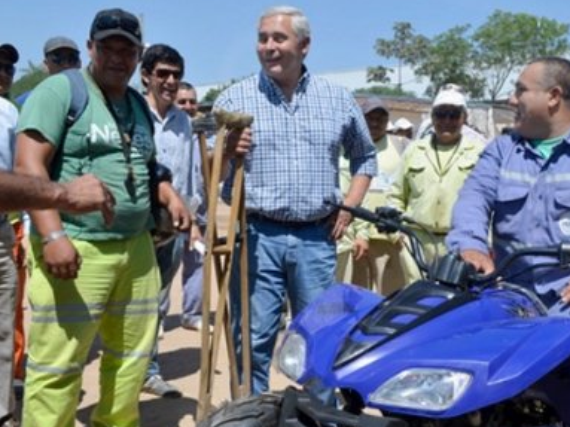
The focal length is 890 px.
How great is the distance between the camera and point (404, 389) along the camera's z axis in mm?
2587

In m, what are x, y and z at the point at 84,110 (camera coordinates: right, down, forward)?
(-0.89, -0.45, 4.00)

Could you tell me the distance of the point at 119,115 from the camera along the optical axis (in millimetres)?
4201

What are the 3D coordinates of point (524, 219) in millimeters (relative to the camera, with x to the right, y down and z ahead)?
(995, 24, 3629)

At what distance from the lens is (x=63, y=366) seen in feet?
13.1

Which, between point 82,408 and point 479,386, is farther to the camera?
point 82,408

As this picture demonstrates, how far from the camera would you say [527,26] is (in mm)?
73944

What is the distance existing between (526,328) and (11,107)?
11.0ft

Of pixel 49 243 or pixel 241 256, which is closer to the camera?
pixel 49 243

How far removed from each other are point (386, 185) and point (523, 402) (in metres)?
4.74

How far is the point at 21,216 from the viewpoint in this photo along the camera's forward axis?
5.64 meters

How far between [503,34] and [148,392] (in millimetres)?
73713

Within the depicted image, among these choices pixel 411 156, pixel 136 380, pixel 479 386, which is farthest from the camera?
pixel 411 156

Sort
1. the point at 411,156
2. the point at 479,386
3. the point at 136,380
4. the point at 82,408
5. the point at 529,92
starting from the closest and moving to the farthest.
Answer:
the point at 479,386, the point at 529,92, the point at 136,380, the point at 82,408, the point at 411,156

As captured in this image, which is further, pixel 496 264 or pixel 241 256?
pixel 241 256

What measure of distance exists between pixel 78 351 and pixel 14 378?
1.50m

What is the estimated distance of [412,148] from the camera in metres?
6.77

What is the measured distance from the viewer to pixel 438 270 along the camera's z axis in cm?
312

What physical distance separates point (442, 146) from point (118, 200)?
10.6 feet

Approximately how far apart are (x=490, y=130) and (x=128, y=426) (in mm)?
20159

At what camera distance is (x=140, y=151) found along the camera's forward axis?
4241 mm

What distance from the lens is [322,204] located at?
4.55 m

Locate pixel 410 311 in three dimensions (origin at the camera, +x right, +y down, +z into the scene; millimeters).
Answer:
(412, 324, 2891)
